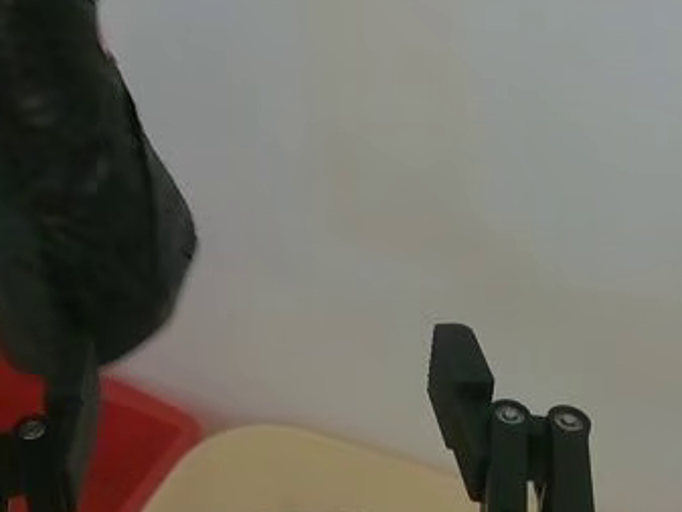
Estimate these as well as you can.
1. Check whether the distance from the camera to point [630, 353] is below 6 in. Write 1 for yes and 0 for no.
0
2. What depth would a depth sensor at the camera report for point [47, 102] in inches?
I'd estimate 5.7 in.
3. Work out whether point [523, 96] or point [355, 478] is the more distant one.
It's point [355, 478].
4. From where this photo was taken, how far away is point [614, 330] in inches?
14.6 in or so.
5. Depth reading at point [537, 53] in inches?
Roughly 12.9 in.
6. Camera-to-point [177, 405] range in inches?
Estimated at 18.3 in.
